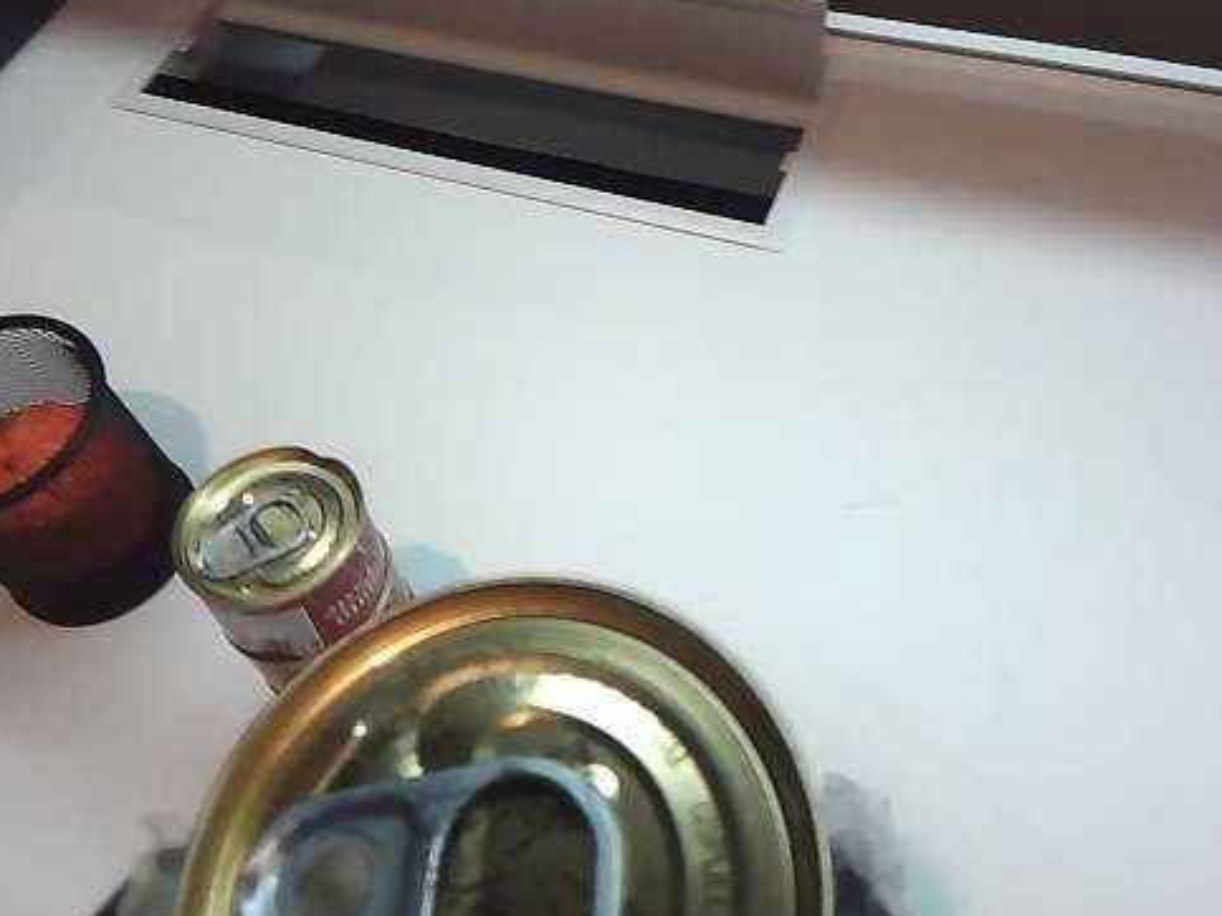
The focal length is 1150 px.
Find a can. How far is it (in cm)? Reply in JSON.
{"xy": [284, 557], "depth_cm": 32.7}
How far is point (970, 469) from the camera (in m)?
0.48
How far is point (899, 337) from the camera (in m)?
0.52
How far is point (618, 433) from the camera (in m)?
0.51
